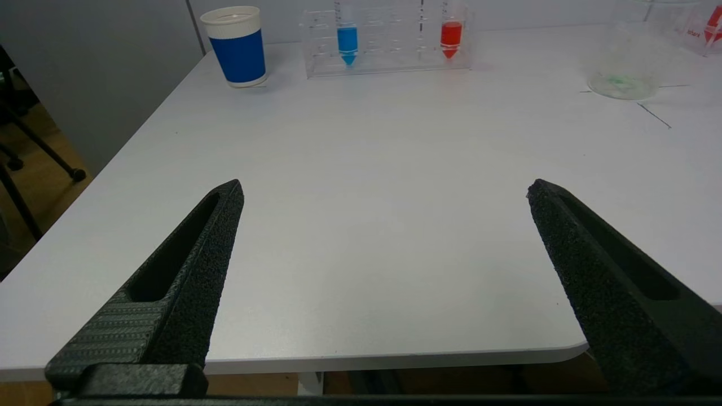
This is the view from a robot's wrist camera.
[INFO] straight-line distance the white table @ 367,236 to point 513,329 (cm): 12.1
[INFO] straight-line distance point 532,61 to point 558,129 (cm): 19.7
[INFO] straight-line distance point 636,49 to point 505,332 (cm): 40.6
